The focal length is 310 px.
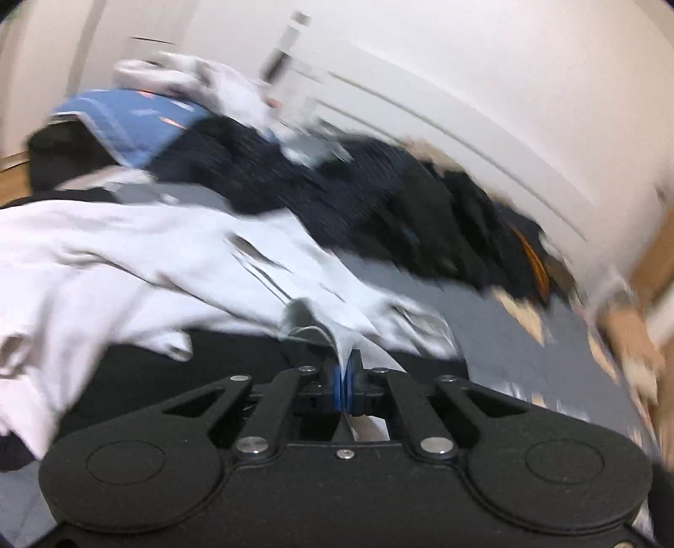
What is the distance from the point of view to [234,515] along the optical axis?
0.04 meters

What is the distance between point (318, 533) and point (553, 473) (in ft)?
0.17

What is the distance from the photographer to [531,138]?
838 mm

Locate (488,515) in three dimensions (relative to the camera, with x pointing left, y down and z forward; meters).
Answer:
(-0.027, 0.045, 0.043)

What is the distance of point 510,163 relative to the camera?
82.0cm

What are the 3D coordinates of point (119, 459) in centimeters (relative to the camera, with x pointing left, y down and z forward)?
(4.6, 3.7, 4.3)

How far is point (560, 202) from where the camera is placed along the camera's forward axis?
853 mm

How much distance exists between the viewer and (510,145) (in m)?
0.80

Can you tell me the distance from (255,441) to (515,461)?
59 mm

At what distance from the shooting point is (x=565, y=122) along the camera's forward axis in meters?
0.79

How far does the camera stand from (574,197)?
84.0 cm

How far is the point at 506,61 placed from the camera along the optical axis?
2.401 feet

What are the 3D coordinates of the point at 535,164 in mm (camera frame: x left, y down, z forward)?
(-596, -360, 814)

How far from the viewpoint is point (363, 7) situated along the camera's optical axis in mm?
700
